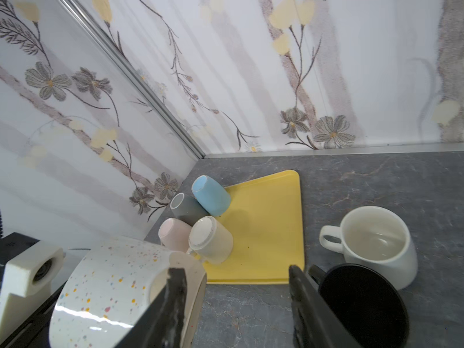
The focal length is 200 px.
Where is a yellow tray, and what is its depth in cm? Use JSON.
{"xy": [262, 218], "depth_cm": 49.9}
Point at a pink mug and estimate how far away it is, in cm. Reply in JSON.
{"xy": [175, 230], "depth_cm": 50.3}
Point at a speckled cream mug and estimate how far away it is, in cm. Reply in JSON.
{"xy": [115, 303], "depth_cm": 13.6}
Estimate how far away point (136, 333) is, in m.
0.058
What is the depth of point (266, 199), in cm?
52.8
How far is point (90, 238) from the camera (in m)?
0.654
